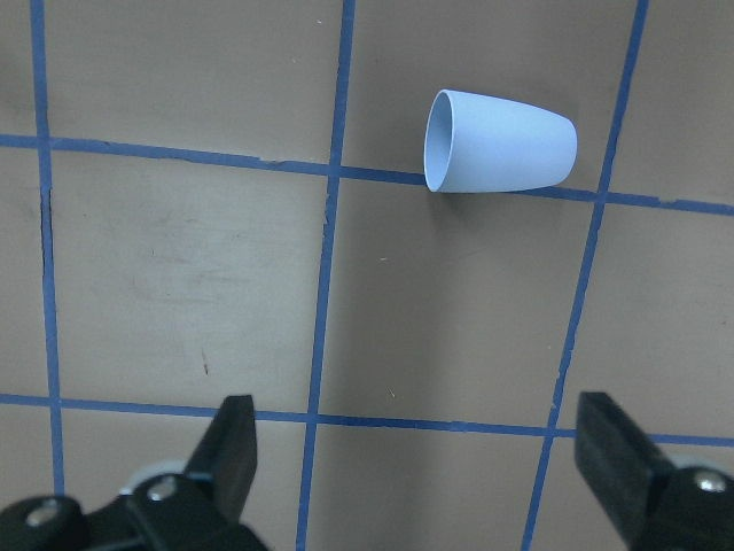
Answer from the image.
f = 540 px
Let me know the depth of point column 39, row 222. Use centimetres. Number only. 45.3
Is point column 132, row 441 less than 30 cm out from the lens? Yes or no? no
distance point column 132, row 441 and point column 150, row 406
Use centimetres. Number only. 4.2
